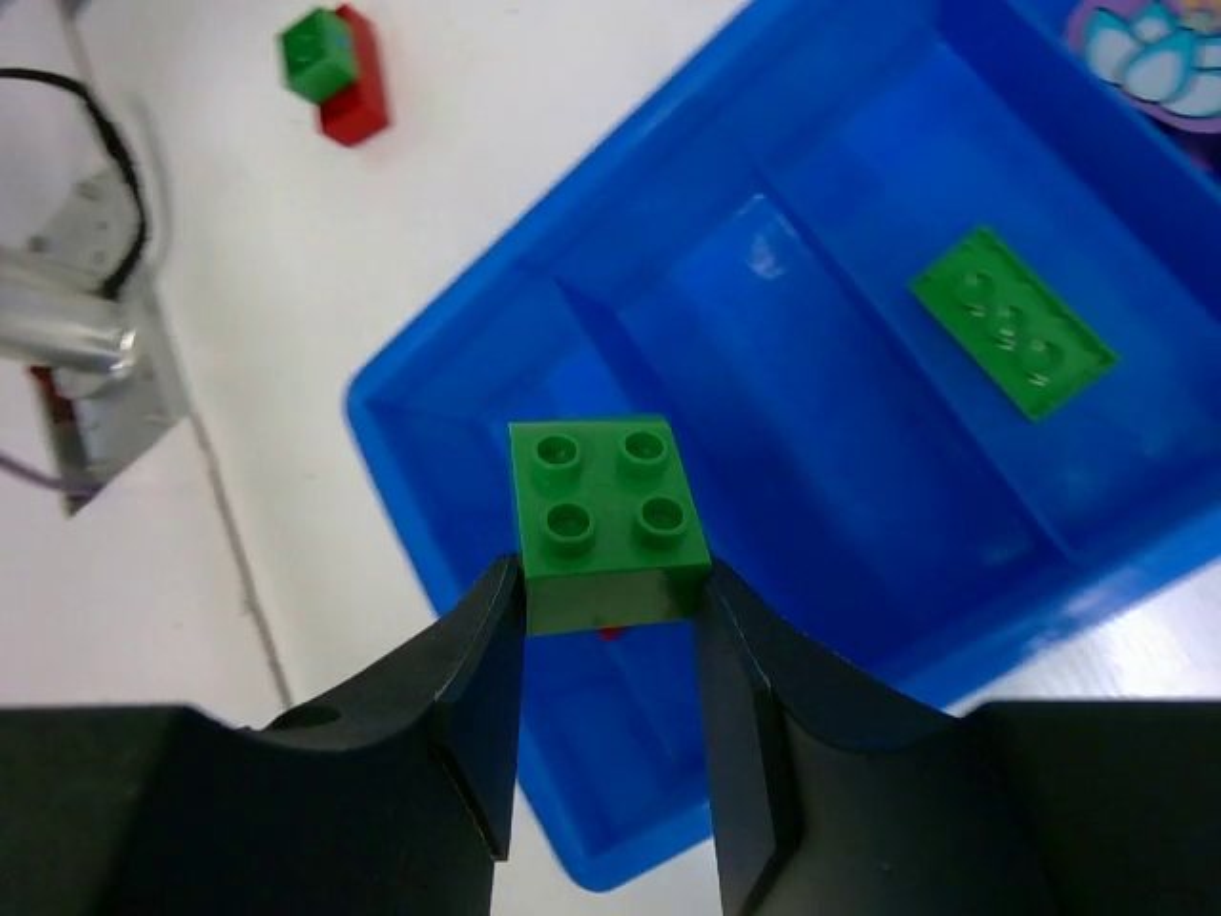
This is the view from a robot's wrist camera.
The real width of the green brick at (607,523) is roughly 3.1 centimeters.
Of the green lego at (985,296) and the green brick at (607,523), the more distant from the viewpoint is the green lego.
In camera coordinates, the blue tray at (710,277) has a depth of 30.8 centimeters.
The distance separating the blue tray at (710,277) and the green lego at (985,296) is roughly 10.5 centimeters.
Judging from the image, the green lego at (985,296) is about 6.3 centimeters long.
